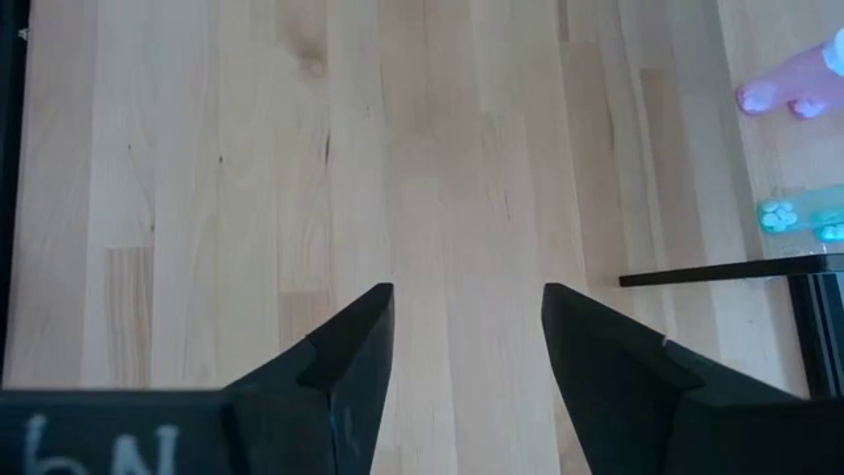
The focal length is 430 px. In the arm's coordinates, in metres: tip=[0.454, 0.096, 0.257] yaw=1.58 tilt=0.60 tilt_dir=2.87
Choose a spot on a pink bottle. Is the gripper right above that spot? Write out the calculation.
Pink bottle: at (801, 85)
Where the gripper would land: (375, 320)
Offset right in the picture ≈ 0.248 m
Offset up in the picture ≈ 0.143 m
Picture right, in the arm's axes = (cos(yaw), sin(yaw)) = (cos(1.58), sin(1.58)) = (-0.009, 1.000)
Picture up, in the arm's axes = (-sin(yaw), cos(yaw)) = (-1.000, -0.009)
Move = offset right × picture right + offset up × picture up = 0.248 × (-0.009, 1.000) + 0.143 × (-1.000, -0.009) = (-0.145, 0.247) m
Goal = tip + move = (0.454, 0.096) + (-0.145, 0.247) = (0.309, 0.343) m
Distance to move = √((-0.145)² + 0.247²) = 0.286 m
Lined up (within 0.02 m)? 0.286 ≥ 0.02, so no
